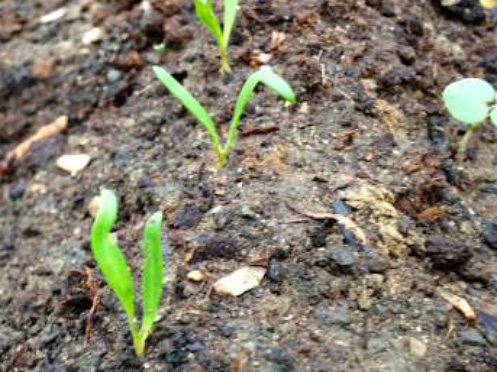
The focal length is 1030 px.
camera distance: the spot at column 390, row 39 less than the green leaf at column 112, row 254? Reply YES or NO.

NO.

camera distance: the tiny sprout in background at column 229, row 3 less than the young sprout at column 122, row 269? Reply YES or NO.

NO.

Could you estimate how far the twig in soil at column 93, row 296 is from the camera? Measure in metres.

About 0.273 m.

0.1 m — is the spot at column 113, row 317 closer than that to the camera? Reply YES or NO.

NO.

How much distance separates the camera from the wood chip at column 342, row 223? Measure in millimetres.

About 267 mm.

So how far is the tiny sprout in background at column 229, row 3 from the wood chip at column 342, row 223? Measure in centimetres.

About 7.8 cm.

